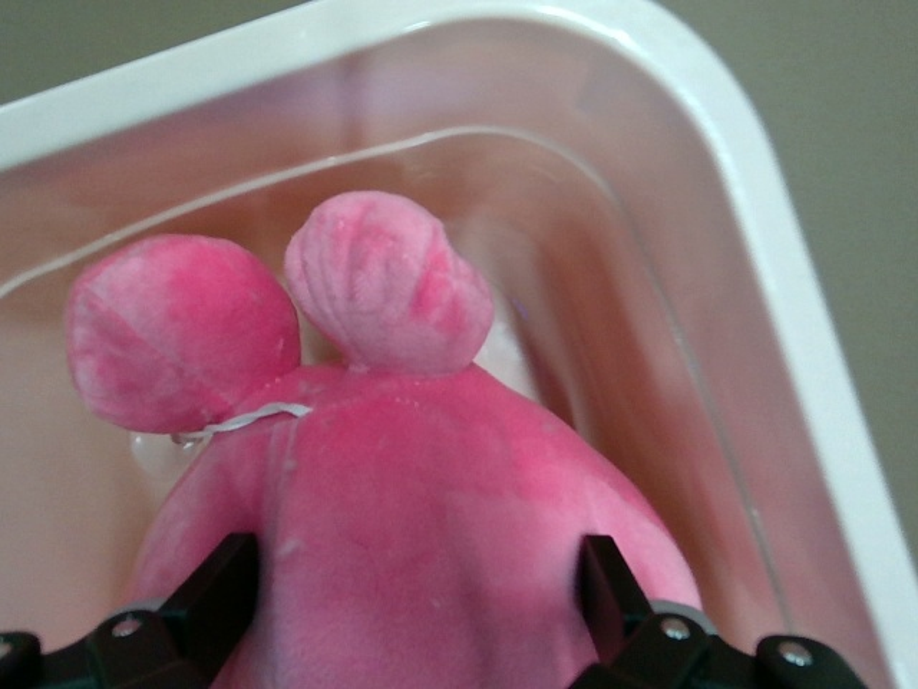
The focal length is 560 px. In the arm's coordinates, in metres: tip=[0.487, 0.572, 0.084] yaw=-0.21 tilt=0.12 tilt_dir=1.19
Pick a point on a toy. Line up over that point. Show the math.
Toy: pixel (418, 503)
Going straight down, the gripper lands at: (426, 548)
Gap right in the image: about -0.001 m
Gap up in the image: about 0.018 m
Image right, in the arm's axes = (cos(yaw), sin(yaw)) = (cos(-0.21), sin(-0.21)) = (0.978, -0.208)
Image up, in the arm's axes = (-sin(yaw), cos(yaw)) = (0.208, 0.978)
Move = gap right * image right + gap up * image up = -0.001 * (0.978, -0.208) + 0.018 * (0.208, 0.978) = (0.003, 0.018) m
Target = tip + move = (0.487, 0.572) + (0.003, 0.018) = (0.490, 0.590) m
Length of the move = sqrt(0.003^2 + 0.018^2) = 0.018 m
Lined up to begin with (within 0.02 m)? 0.018 < 0.02, so yes
